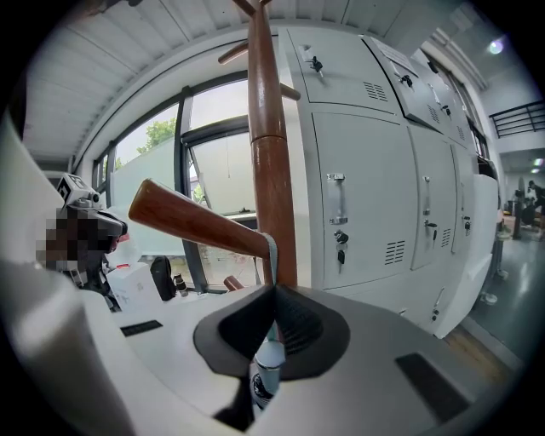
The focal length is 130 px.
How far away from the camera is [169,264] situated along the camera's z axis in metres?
1.175

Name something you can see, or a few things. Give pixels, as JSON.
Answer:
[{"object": "folded umbrella", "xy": [266, 368]}]

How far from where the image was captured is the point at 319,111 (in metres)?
0.236

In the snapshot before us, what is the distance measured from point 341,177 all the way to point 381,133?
0.177 meters

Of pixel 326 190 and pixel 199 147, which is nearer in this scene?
pixel 326 190

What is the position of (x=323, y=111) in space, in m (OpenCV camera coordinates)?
(0.113, -0.247, 0.235)

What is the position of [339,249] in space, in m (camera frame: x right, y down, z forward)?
(0.148, 0.070, 0.270)

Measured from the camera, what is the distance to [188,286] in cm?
111.0

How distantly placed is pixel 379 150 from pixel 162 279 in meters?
1.748

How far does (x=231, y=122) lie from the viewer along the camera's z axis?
0.908 metres

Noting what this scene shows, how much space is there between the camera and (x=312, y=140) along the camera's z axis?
246 mm

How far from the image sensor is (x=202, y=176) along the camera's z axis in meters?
1.202

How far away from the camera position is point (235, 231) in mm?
91

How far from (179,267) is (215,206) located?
2.631ft

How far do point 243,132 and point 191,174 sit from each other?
2.127ft

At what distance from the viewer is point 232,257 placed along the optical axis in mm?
1309

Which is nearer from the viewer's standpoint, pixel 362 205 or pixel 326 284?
pixel 362 205

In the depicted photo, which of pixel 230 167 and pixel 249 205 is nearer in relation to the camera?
pixel 230 167
